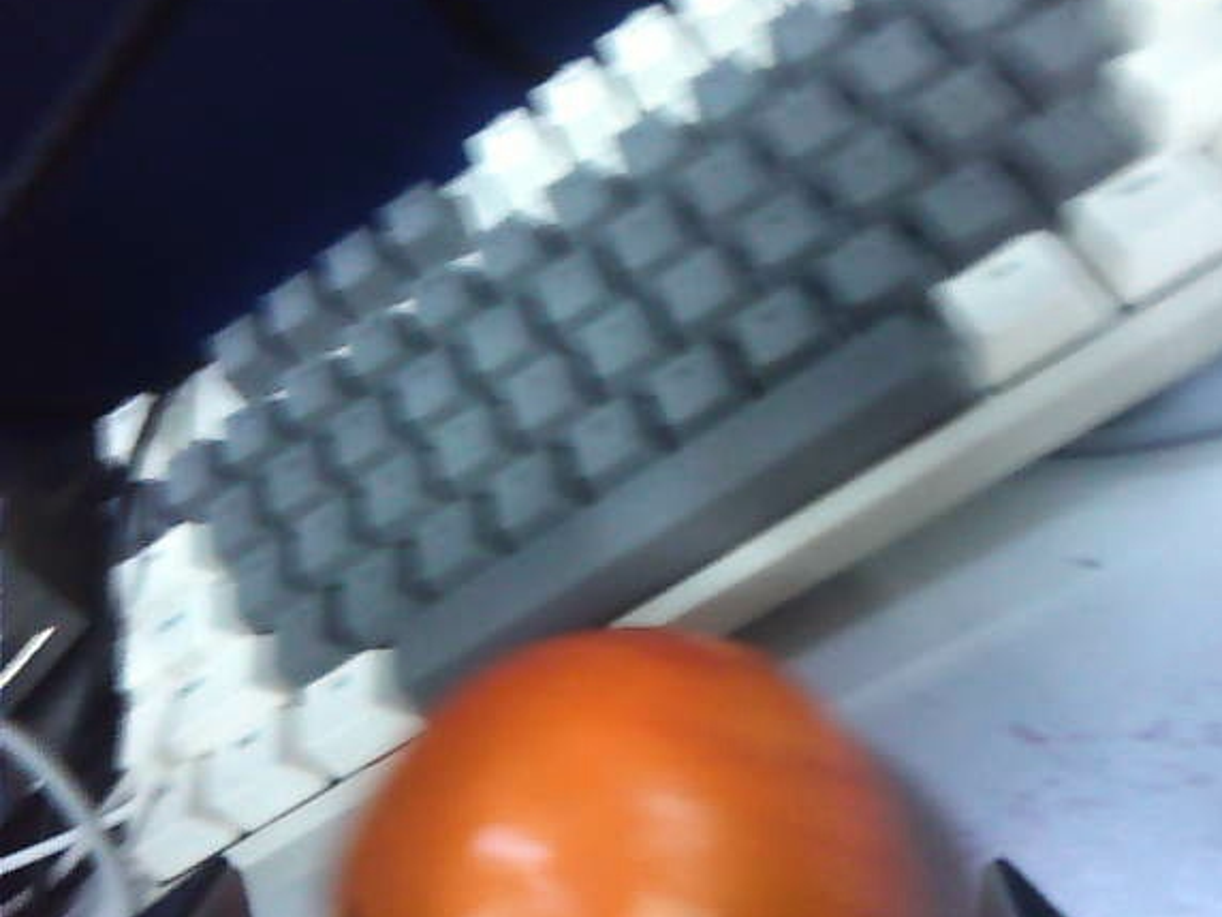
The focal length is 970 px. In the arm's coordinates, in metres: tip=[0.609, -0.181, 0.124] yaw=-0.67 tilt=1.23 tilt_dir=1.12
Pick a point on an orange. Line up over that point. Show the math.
Orange: at (641, 824)
Where the gripper would land: (668, 900)
Offset right in the picture: about -0.002 m
Offset up in the picture: about 0.007 m
Picture right, in the arm's axes = (cos(yaw), sin(yaw)) = (cos(-0.67), sin(-0.67)) = (0.784, -0.621)
Picture up, in the arm's axes = (-sin(yaw), cos(yaw)) = (0.621, 0.784)
Move = offset right * picture right + offset up * picture up = -0.002 * (0.784, -0.621) + 0.007 * (0.621, 0.784) = (0.003, 0.007) m
Goal = tip + move = (0.609, -0.181) + (0.003, 0.007) = (0.612, -0.174) m
Distance to move = sqrt(0.003^2 + 0.007^2) = 0.008 m
Lined up already (within 0.02 m)? 0.008 < 0.02, so yes
